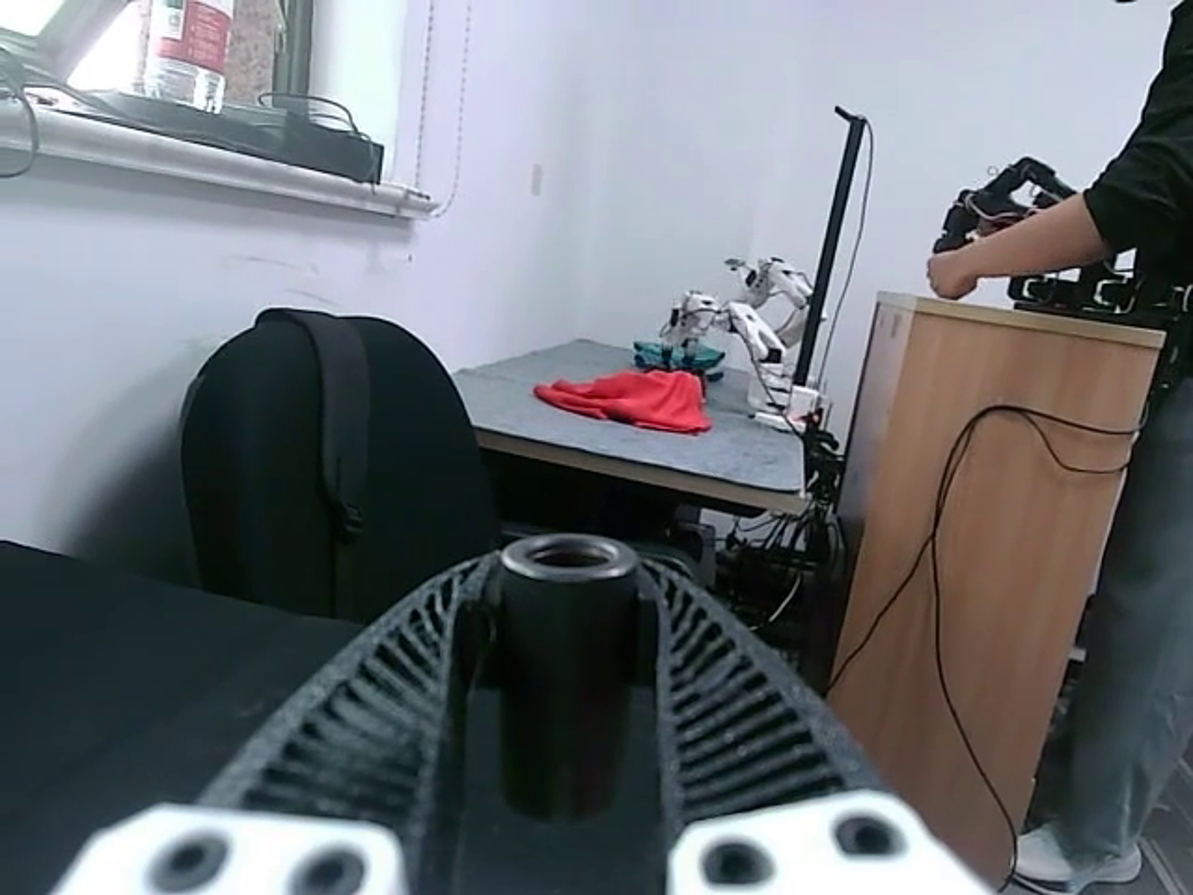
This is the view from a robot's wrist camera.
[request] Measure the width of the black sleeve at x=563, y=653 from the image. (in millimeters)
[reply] 21 mm
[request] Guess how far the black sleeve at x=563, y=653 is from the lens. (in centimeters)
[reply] 12.1 cm
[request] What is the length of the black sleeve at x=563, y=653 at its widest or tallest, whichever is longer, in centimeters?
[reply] 4.3 cm
